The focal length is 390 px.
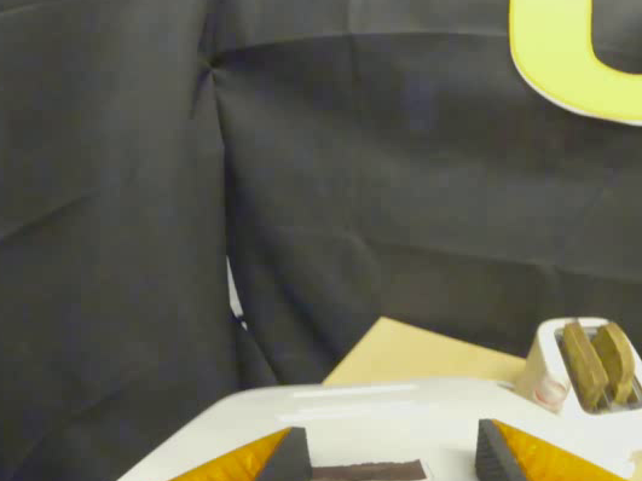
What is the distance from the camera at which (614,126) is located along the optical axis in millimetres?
428

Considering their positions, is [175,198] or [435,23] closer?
[435,23]

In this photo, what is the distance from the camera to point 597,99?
425 millimetres

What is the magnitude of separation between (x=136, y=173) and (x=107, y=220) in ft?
0.362

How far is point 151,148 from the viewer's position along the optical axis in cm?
66.6

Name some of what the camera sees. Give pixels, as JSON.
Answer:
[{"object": "lid", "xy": [366, 423]}]

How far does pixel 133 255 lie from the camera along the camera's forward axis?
689 mm

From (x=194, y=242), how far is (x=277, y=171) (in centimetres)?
24.5

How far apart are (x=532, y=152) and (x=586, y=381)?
0.390m

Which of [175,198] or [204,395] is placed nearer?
[175,198]

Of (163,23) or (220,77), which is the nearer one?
(163,23)

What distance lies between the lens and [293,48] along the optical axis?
2.090 feet

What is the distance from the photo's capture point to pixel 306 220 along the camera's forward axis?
2.587ft

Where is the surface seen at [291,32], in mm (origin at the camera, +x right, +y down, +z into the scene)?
(-72, -438, 622)

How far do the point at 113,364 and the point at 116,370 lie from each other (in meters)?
0.019

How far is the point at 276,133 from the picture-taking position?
0.733 m

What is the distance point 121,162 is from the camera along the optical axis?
626 millimetres

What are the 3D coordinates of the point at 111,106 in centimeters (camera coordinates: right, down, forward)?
(-38.2, -26.7, 57.8)
